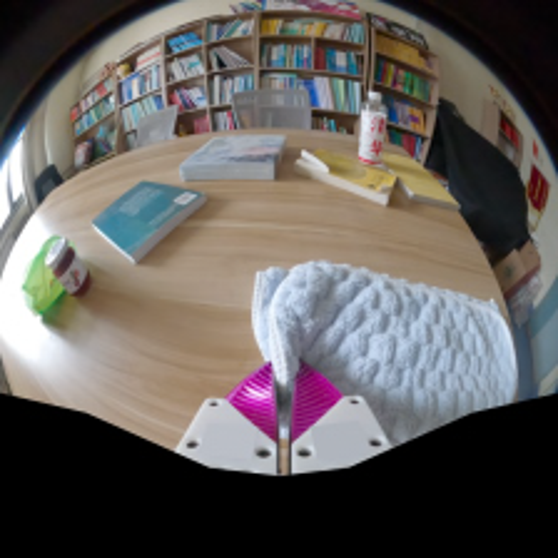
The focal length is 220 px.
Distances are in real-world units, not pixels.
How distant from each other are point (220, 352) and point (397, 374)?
0.167 metres

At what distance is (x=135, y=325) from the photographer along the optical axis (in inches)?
8.61

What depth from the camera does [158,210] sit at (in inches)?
13.04

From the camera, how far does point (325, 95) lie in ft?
3.822

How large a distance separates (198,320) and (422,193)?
0.504 metres

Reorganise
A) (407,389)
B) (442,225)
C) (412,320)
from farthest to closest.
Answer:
1. (442,225)
2. (412,320)
3. (407,389)

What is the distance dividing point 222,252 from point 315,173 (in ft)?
0.854

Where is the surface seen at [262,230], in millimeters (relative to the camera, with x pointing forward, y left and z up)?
(317, 24, 71)

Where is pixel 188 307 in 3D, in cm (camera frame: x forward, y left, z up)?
(23.6, 10.6, -3.4)

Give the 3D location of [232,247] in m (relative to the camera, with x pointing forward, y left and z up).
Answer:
(0.295, 0.064, 0.042)

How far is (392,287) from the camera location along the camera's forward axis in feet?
0.663

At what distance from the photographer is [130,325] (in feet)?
0.715

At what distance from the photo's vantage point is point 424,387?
14.0 cm

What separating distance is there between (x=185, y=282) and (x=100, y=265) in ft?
0.638

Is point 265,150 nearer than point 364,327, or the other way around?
point 364,327

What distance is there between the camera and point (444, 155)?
1184mm

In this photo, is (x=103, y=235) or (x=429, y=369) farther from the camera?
(x=103, y=235)

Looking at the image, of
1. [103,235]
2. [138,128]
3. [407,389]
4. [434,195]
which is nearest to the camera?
[407,389]

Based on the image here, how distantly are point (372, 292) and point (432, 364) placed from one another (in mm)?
95

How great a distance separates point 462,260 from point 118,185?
0.887m

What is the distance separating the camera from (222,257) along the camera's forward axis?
283mm

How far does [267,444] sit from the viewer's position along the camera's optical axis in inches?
2.62

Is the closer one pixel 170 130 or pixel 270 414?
pixel 270 414
